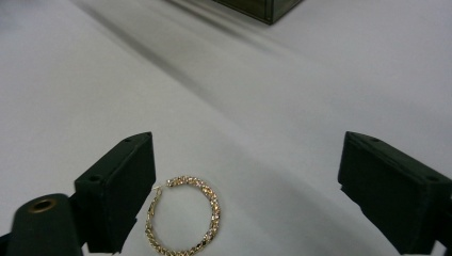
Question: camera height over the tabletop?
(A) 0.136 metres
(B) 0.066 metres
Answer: A

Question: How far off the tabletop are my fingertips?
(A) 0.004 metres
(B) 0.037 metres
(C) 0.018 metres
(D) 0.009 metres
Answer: B

